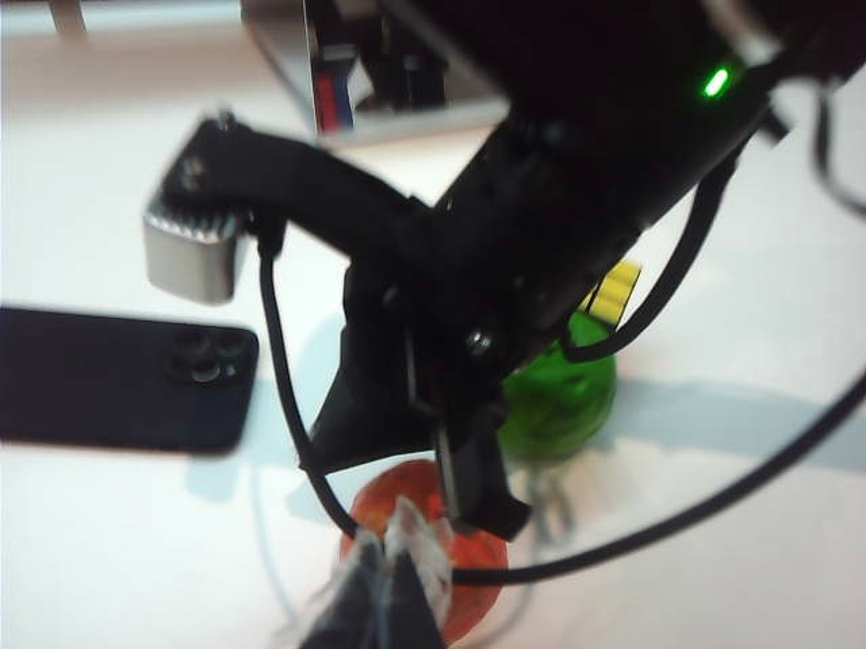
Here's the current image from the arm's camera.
Would a hand coming straight in from the right edge of the frame pass the fruit located at (413, 479)'s horizontal position before reaching the black phone located at (103, 381)'s?
a) no
b) yes
b) yes
In a mirror-image copy of this photo, is the fruit located at (413, 479) to the left or right of the black phone located at (103, 381)?
a) right
b) left
b) left
